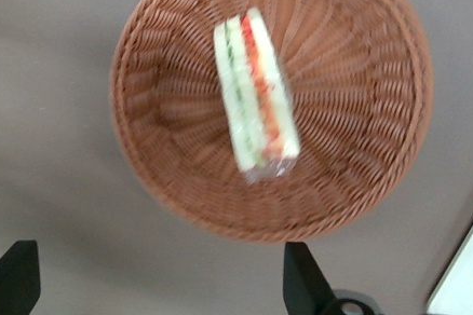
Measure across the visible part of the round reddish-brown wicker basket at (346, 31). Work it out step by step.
Real size: about 28.7 cm
Edges: (111, 87), (431, 87)
Size in pixels = 431 - 111 = 320 px
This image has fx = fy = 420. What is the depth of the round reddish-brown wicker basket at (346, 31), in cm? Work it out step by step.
Distance from the camera = focal length * real size / size in pixels = 420 * 28.7 / 320 = 37.7 cm
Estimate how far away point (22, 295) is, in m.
0.134
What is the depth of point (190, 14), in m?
0.414
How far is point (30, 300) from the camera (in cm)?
14.1
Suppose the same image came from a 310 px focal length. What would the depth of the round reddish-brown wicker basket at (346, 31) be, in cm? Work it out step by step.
Distance from the camera = focal length * real size / size in pixels = 310 * 28.7 / 320 = 27.8 cm
